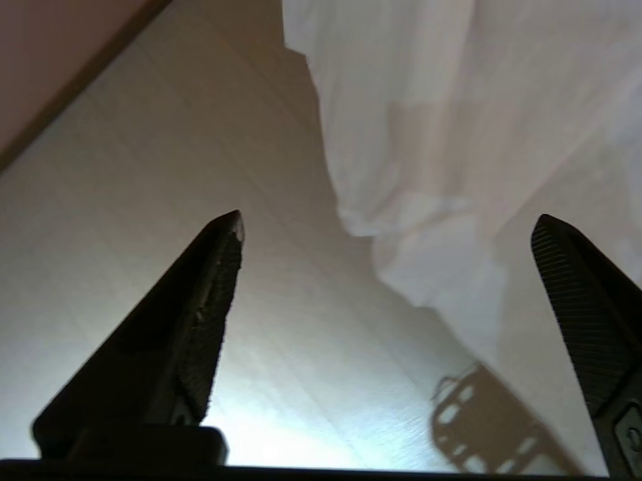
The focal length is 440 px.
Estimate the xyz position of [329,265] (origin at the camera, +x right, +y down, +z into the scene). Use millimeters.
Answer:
(21, 57, 998)

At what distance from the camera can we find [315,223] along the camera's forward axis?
1.015 m

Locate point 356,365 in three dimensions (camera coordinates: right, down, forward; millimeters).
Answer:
(81, 281, 965)

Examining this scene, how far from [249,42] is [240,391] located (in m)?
0.854

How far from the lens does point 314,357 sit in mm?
1007

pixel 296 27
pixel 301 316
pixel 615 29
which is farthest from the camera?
pixel 301 316

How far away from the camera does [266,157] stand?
3.458ft

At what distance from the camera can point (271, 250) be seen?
3.468 ft

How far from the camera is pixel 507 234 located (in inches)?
11.53

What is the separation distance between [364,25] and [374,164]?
9.3 centimetres

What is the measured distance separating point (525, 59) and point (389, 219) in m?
0.135

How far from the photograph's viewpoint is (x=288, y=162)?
1.036m

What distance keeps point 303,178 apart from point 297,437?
604 millimetres

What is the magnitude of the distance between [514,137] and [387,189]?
0.294 ft

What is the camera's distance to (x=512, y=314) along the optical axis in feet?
1.086

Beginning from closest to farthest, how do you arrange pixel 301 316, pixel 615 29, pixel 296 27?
pixel 615 29
pixel 296 27
pixel 301 316

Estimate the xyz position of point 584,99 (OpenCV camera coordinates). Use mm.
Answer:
(165, -89, 261)

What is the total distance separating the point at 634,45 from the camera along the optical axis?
25.0 cm

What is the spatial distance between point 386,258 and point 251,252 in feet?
2.554

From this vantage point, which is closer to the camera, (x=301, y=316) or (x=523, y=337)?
(x=523, y=337)

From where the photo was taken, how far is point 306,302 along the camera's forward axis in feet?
3.320

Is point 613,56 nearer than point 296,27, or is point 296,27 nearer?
point 613,56

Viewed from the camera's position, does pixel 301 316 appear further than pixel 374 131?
Yes
